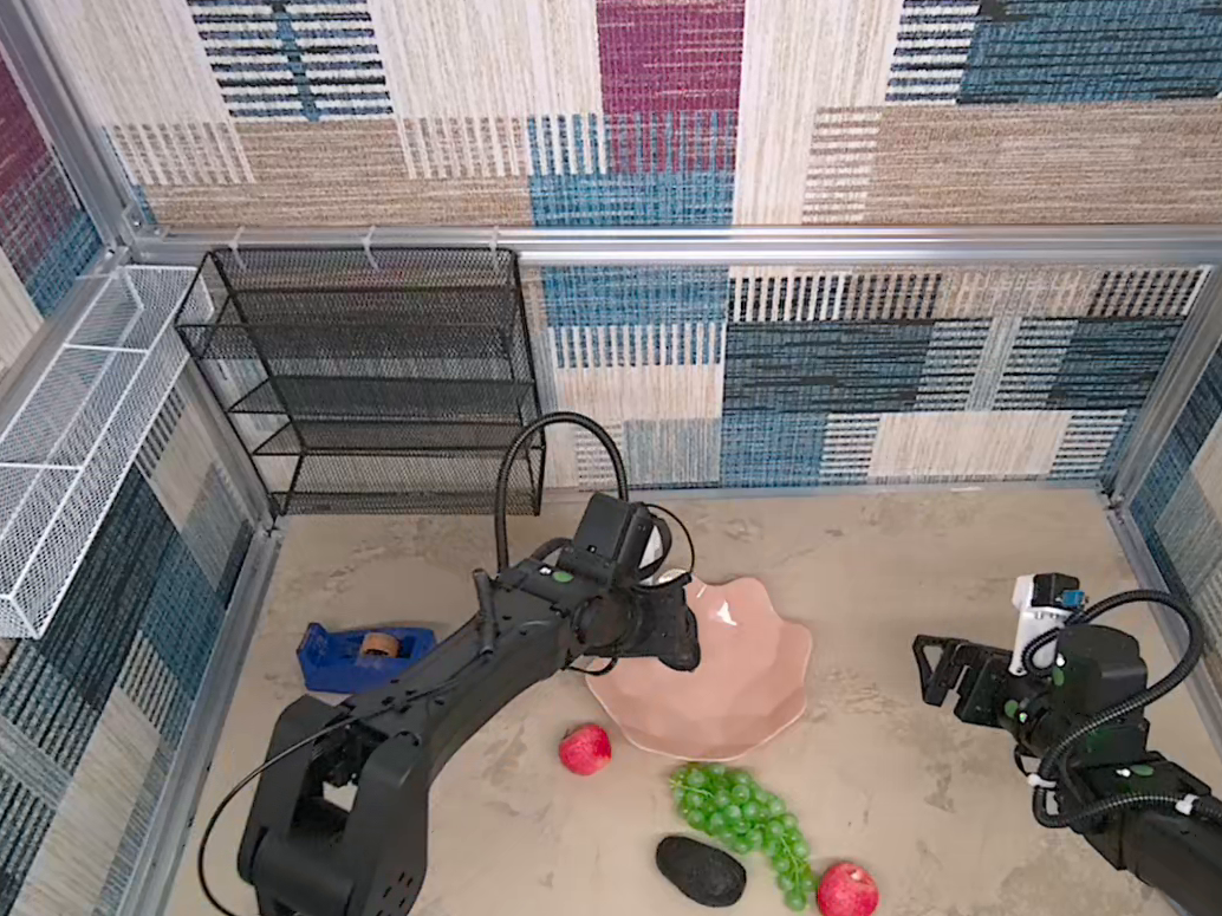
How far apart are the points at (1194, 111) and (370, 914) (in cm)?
102.2
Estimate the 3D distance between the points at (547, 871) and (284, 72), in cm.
80.4
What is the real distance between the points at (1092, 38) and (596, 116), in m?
0.47
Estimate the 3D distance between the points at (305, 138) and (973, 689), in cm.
82.5
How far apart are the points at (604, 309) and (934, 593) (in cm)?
53.5
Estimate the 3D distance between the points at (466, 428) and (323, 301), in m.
0.24
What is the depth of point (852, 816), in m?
0.93
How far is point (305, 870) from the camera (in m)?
0.51
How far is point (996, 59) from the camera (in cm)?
84.4
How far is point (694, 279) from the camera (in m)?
1.03
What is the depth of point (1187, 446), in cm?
112.7
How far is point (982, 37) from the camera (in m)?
0.83
